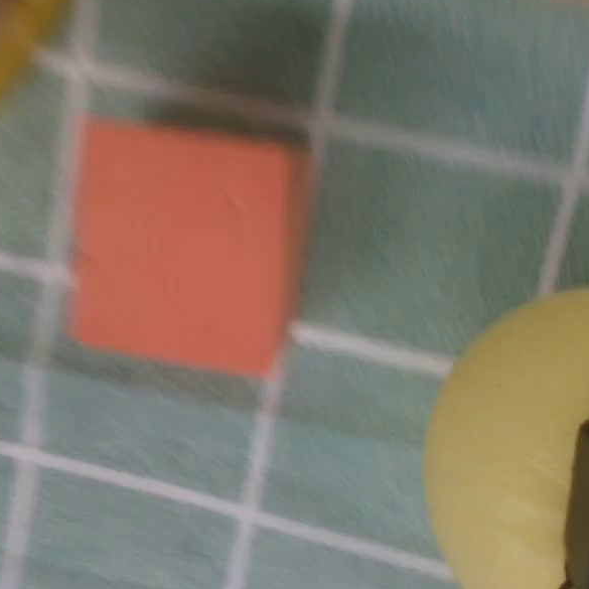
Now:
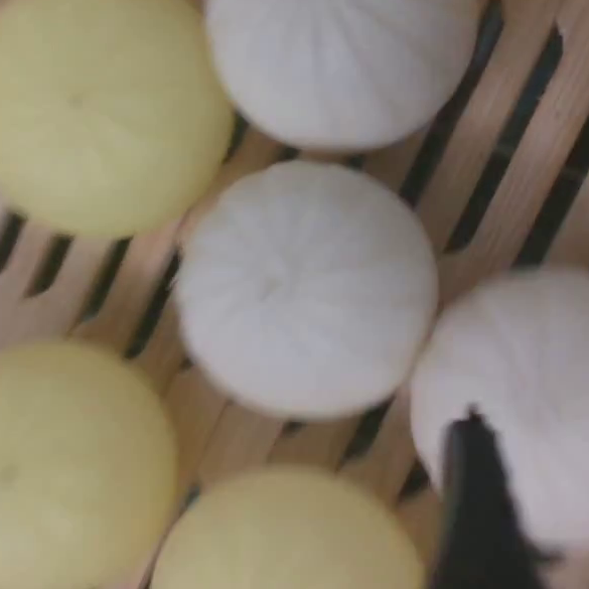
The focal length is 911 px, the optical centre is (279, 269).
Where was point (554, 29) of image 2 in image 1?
out of view
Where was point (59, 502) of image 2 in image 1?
out of view
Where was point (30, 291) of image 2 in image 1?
out of view
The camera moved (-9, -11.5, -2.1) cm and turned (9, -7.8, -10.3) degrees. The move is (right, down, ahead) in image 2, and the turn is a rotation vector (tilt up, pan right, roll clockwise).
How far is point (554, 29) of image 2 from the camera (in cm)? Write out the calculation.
Match in image 1: out of view, so can't triangulate
Depth by eye ≈ 20.4 cm
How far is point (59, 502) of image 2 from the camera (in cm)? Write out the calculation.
Match in image 1: out of view, so can't triangulate
Depth by eye ≈ 19.6 cm
